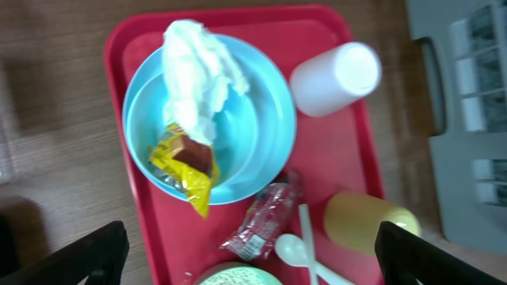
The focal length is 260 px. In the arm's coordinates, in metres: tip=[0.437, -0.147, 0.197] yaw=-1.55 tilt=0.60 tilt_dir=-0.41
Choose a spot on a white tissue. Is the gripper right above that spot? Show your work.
White tissue: at (201, 67)
Spot straight below the gripper: (211, 196)
Offset right in the image ≈ -0.011 m
Offset up in the image ≈ 0.107 m
Image right, in the arm's axes = (cos(yaw), sin(yaw)) = (cos(-1.55), sin(-1.55)) = (0.021, -1.000)
Image up, in the arm's axes = (-sin(yaw), cos(yaw)) = (1.000, 0.021)
Move = offset right × image right + offset up × image up = -0.011 × (0.021, -1.000) + 0.107 × (1.000, 0.021) = (0.107, 0.013) m
Target = tip + move = (0.437, -0.147) + (0.107, 0.013) = (0.544, -0.134) m
Length of the move = √(0.107² + 0.013²) = 0.108 m
Lined up (within 0.02 m)? 0.108 ≥ 0.02, so no
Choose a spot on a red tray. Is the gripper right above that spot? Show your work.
Red tray: at (295, 32)
Spot straight below the gripper: (211, 196)
Offset right in the image ≈ 0.111 m
Offset up in the image ≈ 0.198 m
Image right, in the arm's axes = (cos(yaw), sin(yaw)) = (cos(-1.55), sin(-1.55)) = (0.021, -1.000)
Image up, in the arm's axes = (-sin(yaw), cos(yaw)) = (1.000, 0.021)
Move = offset right × image right + offset up × image up = 0.111 × (0.021, -1.000) + 0.198 × (1.000, 0.021) = (0.200, -0.107) m
Target = tip + move = (0.437, -0.147) + (0.200, -0.107) = (0.637, -0.254) m
Length of the move = √(0.200² + (-0.107)²) = 0.227 m
Lined up (within 0.02 m)? 0.227 ≥ 0.02, so no
